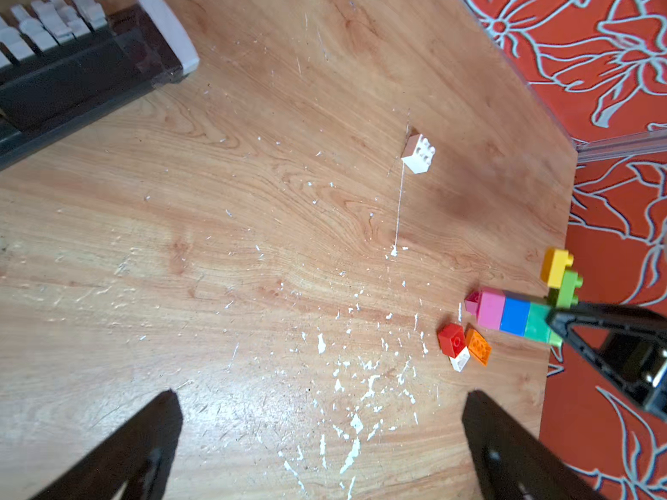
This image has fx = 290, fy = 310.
Does the blue brick near (515, 311) appear somewhere other than left of the photo's centre?
=> Yes.
From the middle of the image, which direction, right or left, should a sideways sweep go so that it reaches the border having never met the blue brick near (515, 311)?
=> Left.
